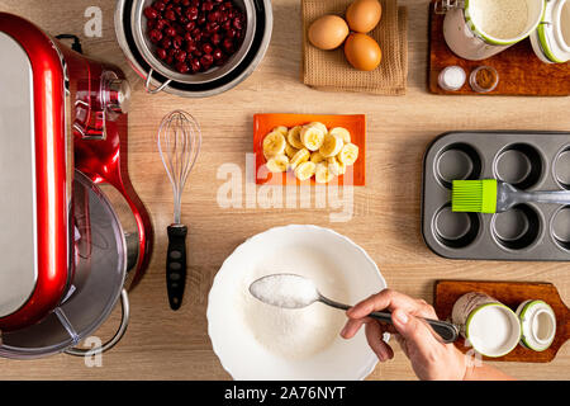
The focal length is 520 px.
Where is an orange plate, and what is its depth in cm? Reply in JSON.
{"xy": [303, 119], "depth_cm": 71.5}
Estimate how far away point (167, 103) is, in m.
0.722
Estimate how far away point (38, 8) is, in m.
0.712
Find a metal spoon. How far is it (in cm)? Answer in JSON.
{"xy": [310, 294], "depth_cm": 68.1}
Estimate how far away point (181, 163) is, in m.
0.726
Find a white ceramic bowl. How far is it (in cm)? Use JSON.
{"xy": [255, 267], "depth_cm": 70.3}
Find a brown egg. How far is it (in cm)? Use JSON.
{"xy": [328, 32], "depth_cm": 67.0}
